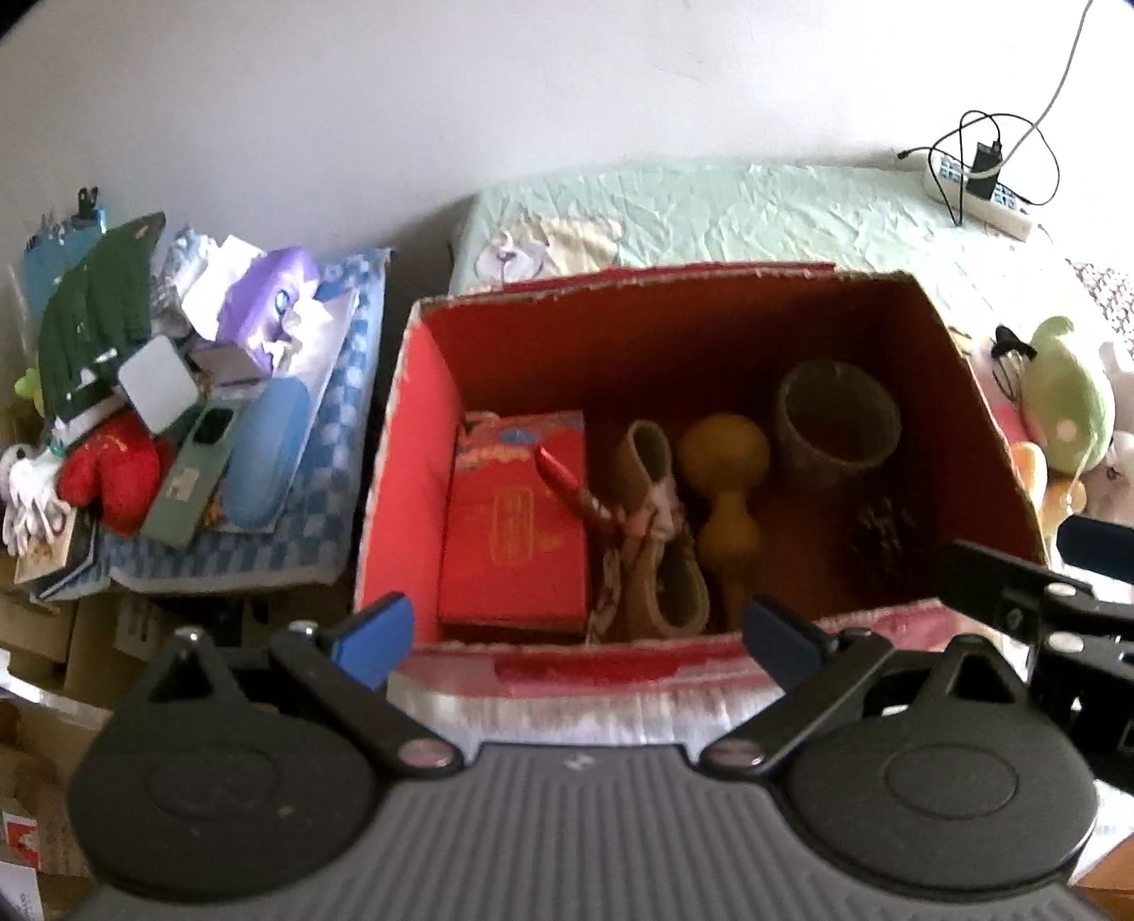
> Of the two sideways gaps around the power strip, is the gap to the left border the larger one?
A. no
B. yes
B.
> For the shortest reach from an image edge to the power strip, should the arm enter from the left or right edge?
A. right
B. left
A.
